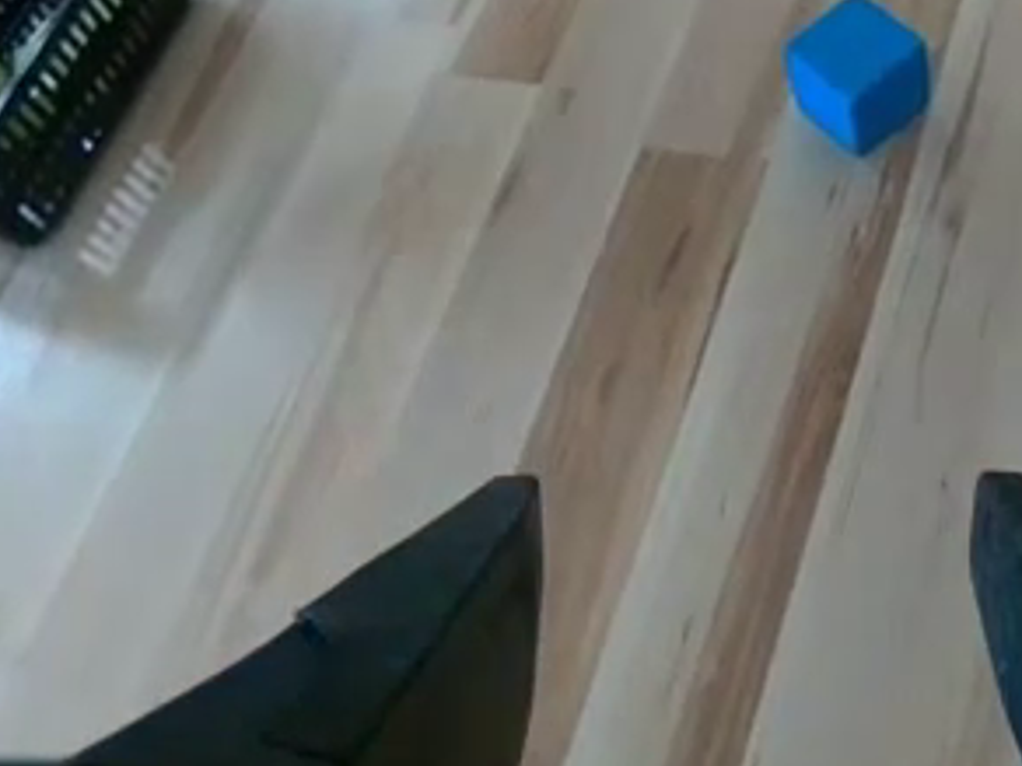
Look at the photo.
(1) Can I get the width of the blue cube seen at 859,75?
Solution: 4.1 cm.
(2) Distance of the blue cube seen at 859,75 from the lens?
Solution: 32.7 cm.
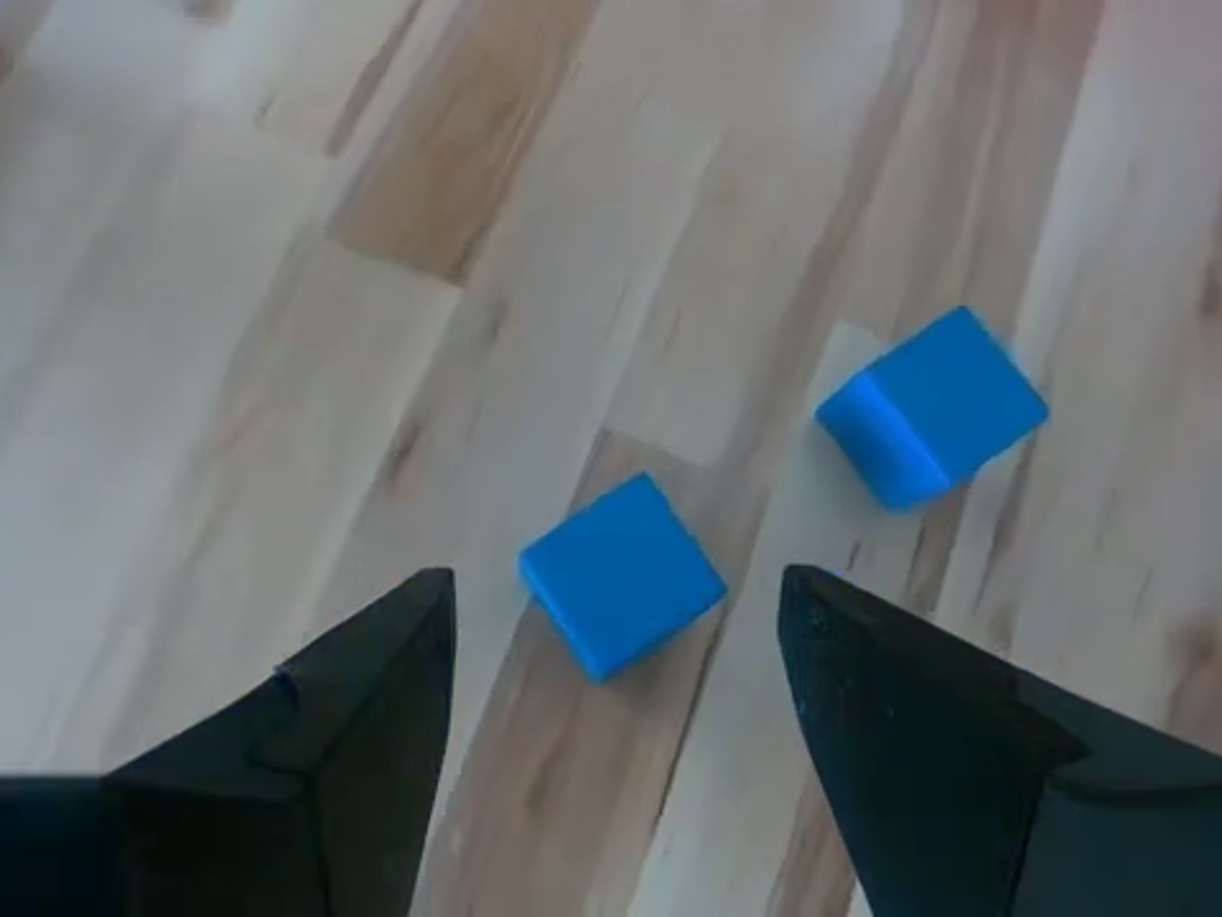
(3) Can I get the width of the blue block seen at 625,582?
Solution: 3.1 cm.
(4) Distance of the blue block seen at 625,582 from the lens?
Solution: 15.9 cm.
